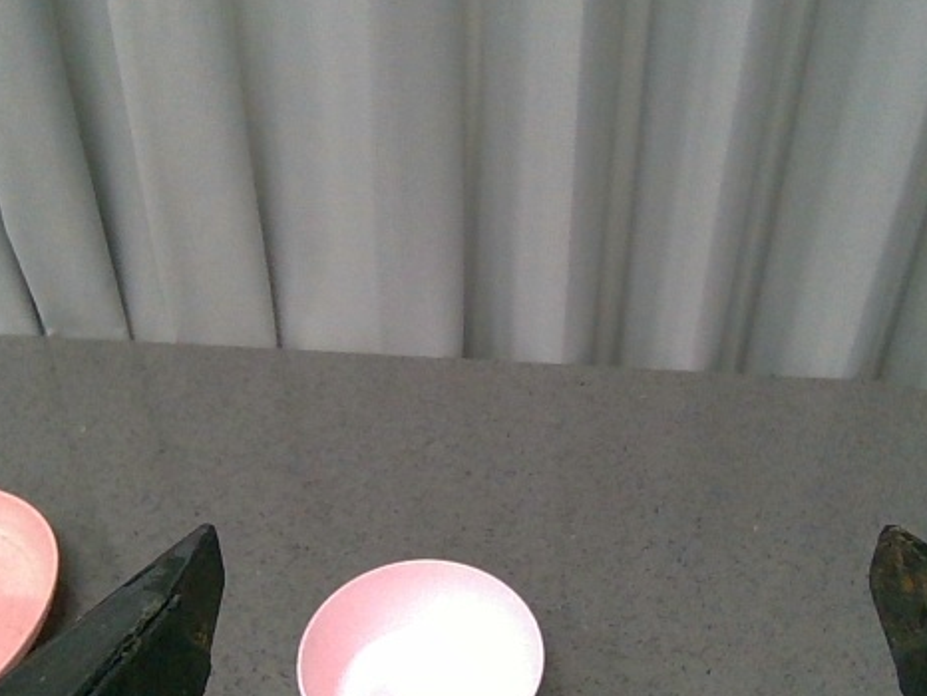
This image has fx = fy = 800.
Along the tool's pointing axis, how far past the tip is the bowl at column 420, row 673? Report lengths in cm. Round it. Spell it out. Twenty-one centimetres.
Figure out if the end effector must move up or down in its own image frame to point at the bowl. Down.
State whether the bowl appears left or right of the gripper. Left.
